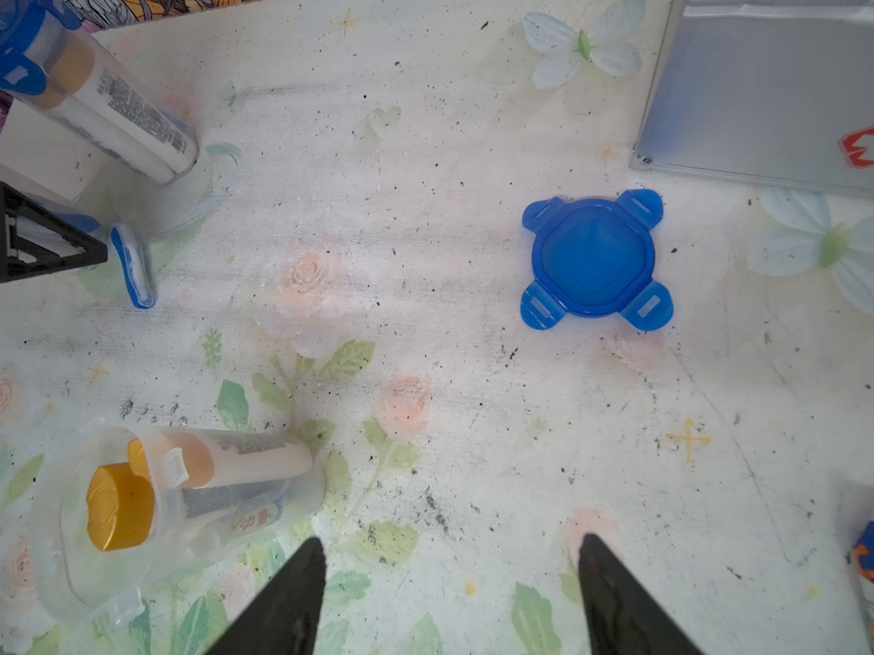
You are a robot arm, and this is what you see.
Q: How far does the case at (814, 102) sit to either side of the jaws (centimetres)? Roughly is fine.
A: right: 20
Q: Determine the vertical component, in the gripper camera image, of the case at (814, 102)'s offset from the gripper's pointing line. Answer in centimetres. Roughly is fine.
A: up: 11
Q: I want to know how far the case at (814, 102) is from the camera. Answer in centimetres. Roughly is fine. Leave out the unit.
A: 20
